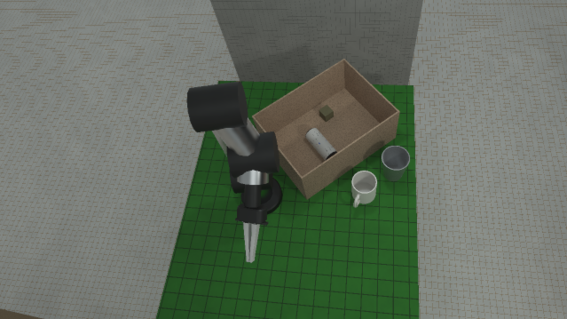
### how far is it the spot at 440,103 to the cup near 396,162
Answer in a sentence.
The real-world distance between the spot at 440,103 and the cup near 396,162 is approximately 127 cm.

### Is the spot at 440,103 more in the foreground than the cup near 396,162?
no

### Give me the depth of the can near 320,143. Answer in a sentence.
Relative to the camera, the can near 320,143 sits at a depth of 150 cm.

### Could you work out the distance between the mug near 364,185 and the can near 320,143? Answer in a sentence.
A string stretched from the mug near 364,185 to the can near 320,143 would measure 21 cm.

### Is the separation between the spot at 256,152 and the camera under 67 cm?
no

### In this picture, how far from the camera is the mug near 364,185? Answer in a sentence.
The estimated depth of the mug near 364,185 from the camera is 145 cm.

